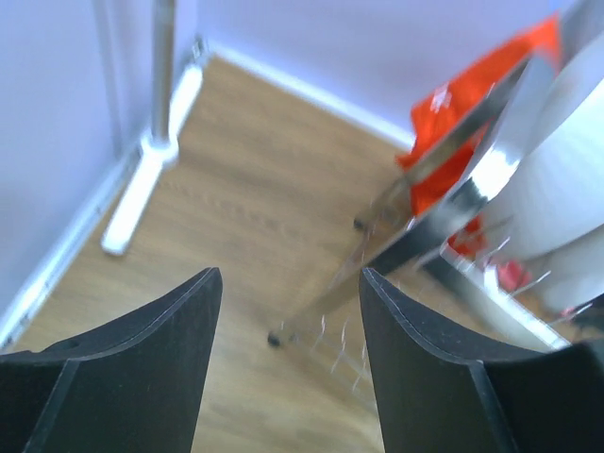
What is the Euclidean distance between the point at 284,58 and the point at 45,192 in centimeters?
50.8 cm.
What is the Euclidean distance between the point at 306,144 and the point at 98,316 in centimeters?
45.6 cm.
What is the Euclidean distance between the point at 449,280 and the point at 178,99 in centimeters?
57.0 cm.
